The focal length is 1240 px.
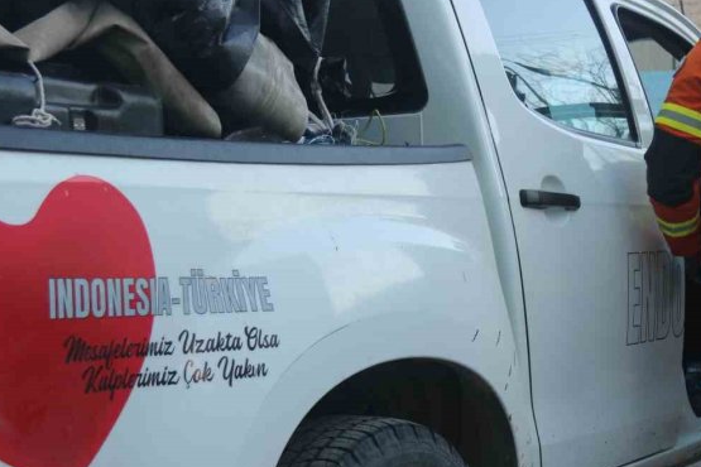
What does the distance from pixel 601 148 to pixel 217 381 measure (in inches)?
71.0

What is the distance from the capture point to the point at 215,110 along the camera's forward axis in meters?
2.59

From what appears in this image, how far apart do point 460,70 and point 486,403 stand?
84 centimetres

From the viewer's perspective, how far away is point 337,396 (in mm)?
2726

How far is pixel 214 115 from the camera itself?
2.48 meters

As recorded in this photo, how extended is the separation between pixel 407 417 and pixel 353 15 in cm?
114

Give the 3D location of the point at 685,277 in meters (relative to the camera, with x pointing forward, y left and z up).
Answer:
(3.85, -1.05, -0.14)

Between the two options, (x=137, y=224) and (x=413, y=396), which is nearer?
(x=137, y=224)

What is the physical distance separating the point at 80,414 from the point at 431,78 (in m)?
1.56

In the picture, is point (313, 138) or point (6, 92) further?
point (313, 138)

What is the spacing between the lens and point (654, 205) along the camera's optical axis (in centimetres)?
340

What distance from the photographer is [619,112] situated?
380 cm

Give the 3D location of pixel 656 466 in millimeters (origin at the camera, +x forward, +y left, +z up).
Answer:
(3625, -906, -691)

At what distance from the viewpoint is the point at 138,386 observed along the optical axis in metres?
1.94

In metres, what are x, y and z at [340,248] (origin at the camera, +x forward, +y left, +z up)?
(2.39, 0.02, -0.03)

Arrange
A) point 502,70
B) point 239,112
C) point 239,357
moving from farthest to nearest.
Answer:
point 502,70, point 239,112, point 239,357

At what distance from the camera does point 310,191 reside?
7.84ft

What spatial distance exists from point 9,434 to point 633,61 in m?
2.72

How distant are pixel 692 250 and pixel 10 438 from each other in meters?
2.24

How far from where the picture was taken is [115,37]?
234 cm

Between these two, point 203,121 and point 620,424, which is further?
point 620,424

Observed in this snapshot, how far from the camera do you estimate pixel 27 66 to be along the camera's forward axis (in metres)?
2.12

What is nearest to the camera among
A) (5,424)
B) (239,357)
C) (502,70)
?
(5,424)
